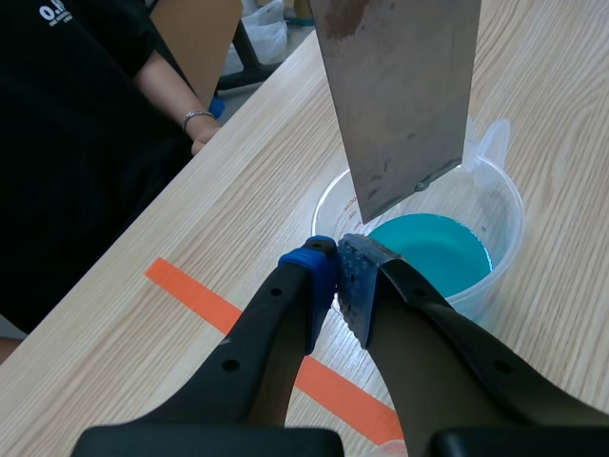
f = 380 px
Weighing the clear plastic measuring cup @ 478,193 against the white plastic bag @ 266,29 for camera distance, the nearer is the clear plastic measuring cup.
